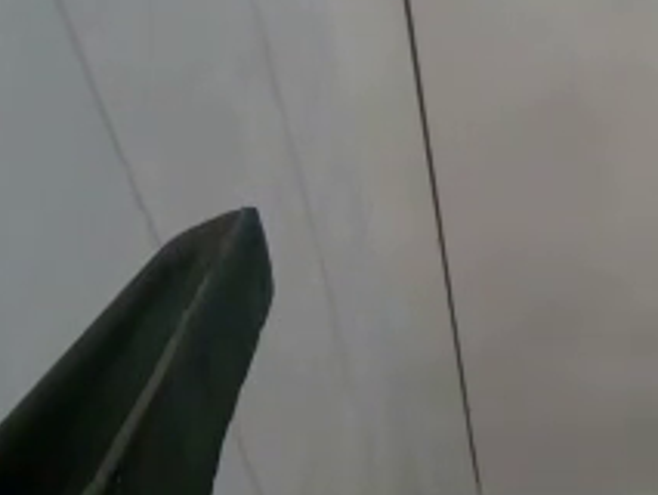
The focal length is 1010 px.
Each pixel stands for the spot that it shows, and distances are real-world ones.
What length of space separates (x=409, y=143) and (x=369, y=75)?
4.2cm

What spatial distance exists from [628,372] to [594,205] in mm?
139

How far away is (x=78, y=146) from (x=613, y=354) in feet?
1.38

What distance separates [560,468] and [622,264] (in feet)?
0.65

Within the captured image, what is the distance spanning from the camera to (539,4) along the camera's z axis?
432 millimetres

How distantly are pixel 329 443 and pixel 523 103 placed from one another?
17.8cm

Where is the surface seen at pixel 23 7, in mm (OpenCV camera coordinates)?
(-56, -45, 213)

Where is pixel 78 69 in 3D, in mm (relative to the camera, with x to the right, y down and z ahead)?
(-50, -37, 233)

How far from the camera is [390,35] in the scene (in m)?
0.46

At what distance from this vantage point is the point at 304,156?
398 millimetres

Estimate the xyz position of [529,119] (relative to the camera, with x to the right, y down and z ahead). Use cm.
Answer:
(9.5, -6.1, 47.5)

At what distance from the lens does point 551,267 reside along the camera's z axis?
0.54 m

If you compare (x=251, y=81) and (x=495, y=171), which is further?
(x=495, y=171)

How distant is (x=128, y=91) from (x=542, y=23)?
0.24m

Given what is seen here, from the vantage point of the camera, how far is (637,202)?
498 millimetres

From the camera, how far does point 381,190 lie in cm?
51.9

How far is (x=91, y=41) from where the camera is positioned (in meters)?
0.24

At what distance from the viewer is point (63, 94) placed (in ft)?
0.74

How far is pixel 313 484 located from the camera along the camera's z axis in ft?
1.38
